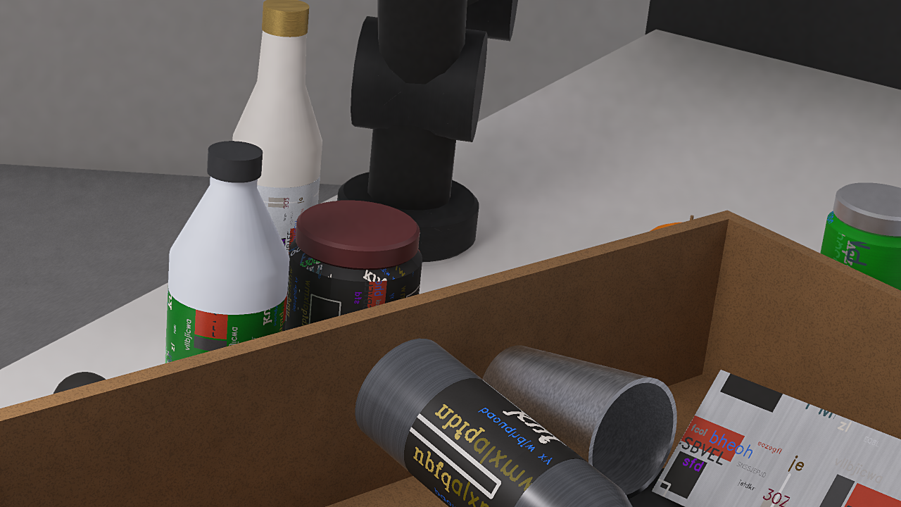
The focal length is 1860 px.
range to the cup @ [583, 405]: 1.02 m
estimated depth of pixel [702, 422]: 1.05 m
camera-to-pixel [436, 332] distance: 1.09 m
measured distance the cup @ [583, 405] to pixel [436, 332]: 0.12 m
